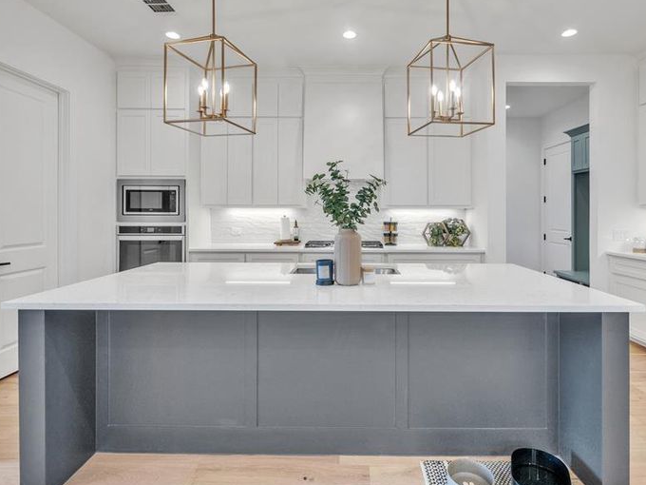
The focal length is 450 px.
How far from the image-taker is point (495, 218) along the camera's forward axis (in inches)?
172

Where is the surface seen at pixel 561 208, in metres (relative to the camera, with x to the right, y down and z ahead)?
(3.40, -0.48, 6.12)

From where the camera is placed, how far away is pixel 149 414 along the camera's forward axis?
2.32 meters

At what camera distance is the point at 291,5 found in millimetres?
3382

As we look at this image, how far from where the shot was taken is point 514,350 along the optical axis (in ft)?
7.04

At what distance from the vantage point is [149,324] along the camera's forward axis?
229 cm

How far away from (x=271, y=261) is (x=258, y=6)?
2319mm

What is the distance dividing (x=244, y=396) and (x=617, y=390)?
5.52ft

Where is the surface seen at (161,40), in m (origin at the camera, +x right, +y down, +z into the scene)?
(-1.47, -1.85, 4.17)

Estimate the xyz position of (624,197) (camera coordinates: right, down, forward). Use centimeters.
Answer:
(298, -44, 421)

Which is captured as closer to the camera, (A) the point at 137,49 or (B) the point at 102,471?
(B) the point at 102,471

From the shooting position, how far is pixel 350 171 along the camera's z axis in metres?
4.64

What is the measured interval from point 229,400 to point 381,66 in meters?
3.67

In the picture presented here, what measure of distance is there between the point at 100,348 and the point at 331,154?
3.06m

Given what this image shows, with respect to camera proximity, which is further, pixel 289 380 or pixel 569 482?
pixel 289 380

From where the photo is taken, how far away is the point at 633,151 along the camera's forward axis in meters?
4.18

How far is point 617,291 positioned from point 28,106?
17.6 ft

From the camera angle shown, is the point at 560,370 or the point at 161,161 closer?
the point at 560,370

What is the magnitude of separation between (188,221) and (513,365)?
3622mm

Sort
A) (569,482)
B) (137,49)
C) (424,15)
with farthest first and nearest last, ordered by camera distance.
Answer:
(137,49), (424,15), (569,482)

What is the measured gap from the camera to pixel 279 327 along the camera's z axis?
87.9 inches

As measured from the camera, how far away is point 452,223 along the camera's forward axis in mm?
4836

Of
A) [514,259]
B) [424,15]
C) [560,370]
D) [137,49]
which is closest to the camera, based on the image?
[560,370]
